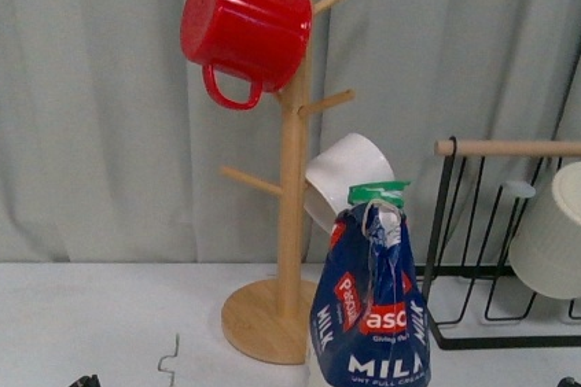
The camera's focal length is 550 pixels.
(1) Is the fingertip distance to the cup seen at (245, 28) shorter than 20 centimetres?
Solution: no
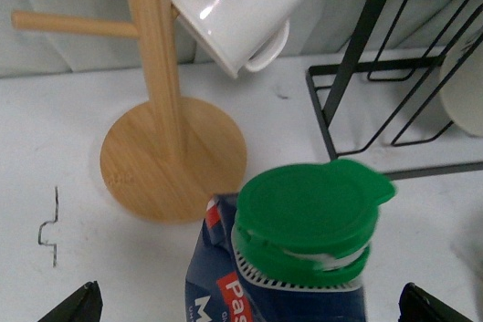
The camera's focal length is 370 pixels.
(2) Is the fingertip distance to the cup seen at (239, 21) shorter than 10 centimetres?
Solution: no
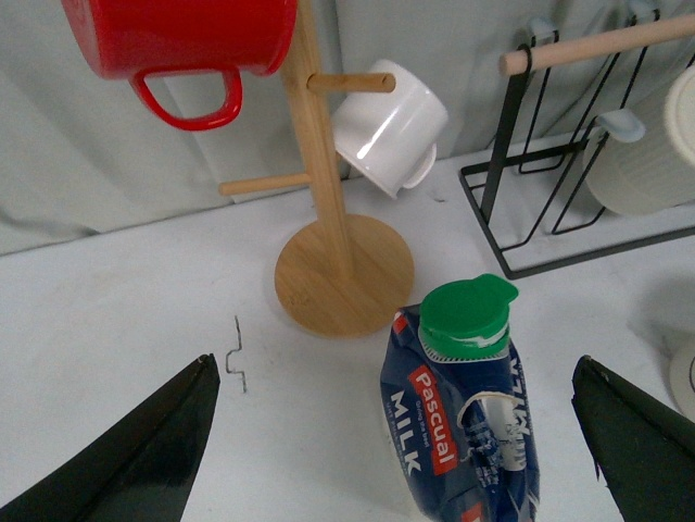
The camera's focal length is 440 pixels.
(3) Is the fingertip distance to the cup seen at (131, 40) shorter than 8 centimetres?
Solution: no
